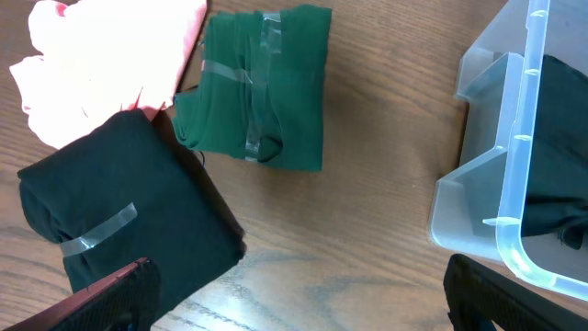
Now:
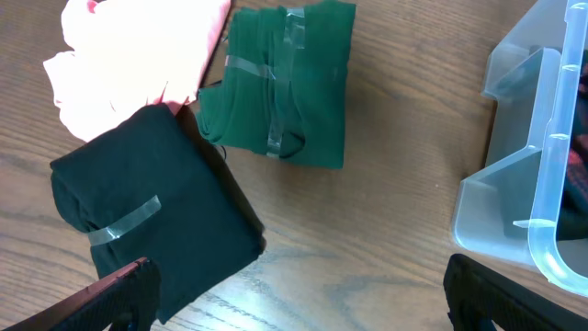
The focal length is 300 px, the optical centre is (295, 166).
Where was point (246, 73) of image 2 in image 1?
[223, 77]
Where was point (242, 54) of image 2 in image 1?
[218, 59]
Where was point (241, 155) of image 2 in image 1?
[219, 160]
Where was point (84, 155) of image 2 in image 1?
[55, 163]
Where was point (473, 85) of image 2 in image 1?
[446, 88]
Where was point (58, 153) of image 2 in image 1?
[27, 161]
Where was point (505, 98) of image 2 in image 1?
[476, 100]
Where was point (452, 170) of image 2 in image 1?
[428, 170]
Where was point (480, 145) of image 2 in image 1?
[454, 146]
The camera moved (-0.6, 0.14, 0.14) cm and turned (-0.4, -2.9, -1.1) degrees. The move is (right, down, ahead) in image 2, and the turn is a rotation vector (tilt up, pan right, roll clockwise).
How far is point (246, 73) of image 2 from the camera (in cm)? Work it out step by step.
In image 1: (223, 77)
Lens distortion: small
Without the rotation = (223, 77) rotated by (0.4, 2.9, 1.1) degrees = (240, 74)
Shift in x = 240 - 246 = -6 px, too small to triangulate
Estimated depth ≈ 28.3 cm
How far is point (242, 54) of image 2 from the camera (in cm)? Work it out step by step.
In image 1: (218, 59)
Lens distortion: small
Without the rotation = (218, 59) rotated by (0.4, 2.9, 1.1) degrees = (236, 57)
Shift in x = 236 - 242 = -6 px, too small to triangulate
Estimated depth ≈ 28.8 cm
